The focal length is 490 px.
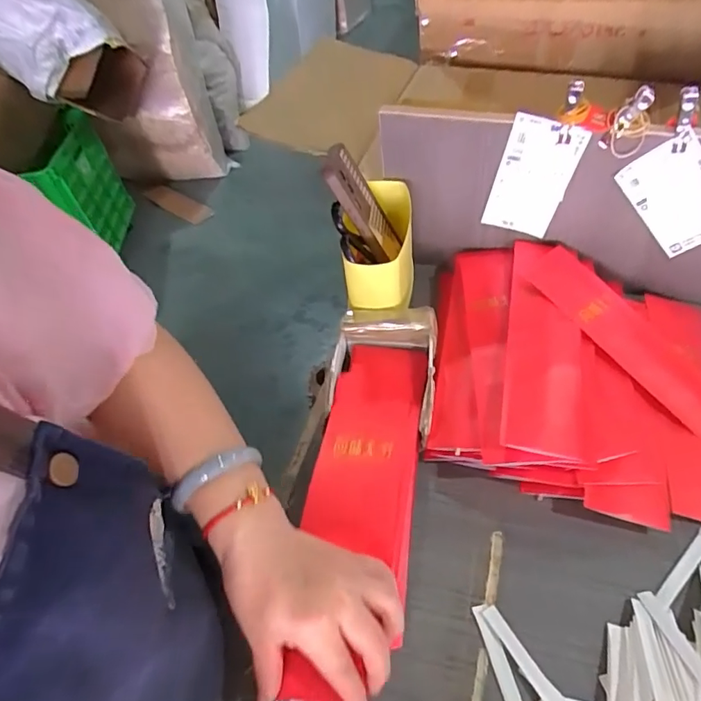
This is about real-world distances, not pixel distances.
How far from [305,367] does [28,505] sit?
117.1cm

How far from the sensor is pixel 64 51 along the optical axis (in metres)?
1.423

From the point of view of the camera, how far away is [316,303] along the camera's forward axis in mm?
1613

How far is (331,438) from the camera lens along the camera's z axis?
45.4 centimetres

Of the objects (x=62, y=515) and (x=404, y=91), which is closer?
(x=62, y=515)

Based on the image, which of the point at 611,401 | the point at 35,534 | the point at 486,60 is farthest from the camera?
the point at 486,60

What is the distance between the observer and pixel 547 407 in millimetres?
433

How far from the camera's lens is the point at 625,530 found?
0.406 metres

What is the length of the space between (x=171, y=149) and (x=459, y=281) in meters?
1.850

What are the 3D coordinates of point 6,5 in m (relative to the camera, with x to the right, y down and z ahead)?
(-0.861, -0.875, 1.384)

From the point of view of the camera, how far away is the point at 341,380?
0.499 m

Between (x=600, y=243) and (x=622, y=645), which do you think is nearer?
(x=622, y=645)

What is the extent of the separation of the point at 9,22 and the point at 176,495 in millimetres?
1599

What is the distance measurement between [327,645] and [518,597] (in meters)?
0.178

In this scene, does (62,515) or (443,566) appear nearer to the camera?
(62,515)

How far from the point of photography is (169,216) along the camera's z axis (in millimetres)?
2065

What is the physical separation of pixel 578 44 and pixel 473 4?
18.8 cm

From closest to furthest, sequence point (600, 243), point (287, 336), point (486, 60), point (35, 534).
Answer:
1. point (35, 534)
2. point (600, 243)
3. point (486, 60)
4. point (287, 336)

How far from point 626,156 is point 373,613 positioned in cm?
47.1

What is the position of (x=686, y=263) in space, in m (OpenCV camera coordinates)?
(0.386, -0.099, 0.527)

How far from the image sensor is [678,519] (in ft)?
1.309

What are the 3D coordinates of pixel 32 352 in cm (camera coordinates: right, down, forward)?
(-16.6, 0.2, 28.1)

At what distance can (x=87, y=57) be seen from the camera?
1496 millimetres
